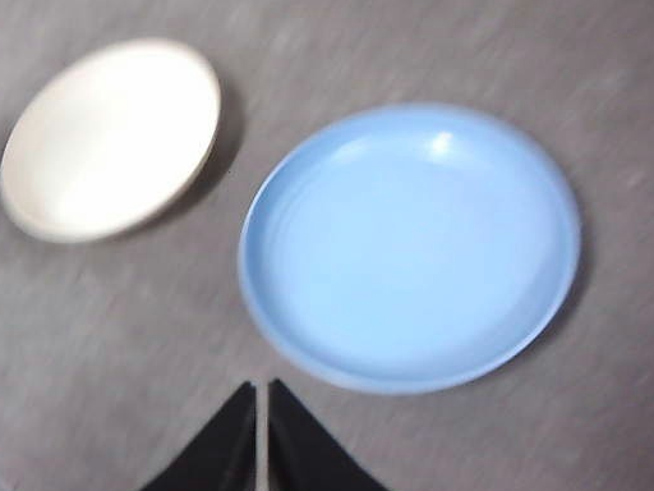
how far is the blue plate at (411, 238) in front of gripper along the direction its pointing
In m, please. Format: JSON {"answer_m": 0.249}
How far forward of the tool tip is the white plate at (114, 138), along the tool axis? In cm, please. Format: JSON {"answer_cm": 40.1}
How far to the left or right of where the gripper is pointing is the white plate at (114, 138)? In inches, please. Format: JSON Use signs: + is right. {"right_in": -4.9}
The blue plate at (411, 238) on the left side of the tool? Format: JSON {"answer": false}
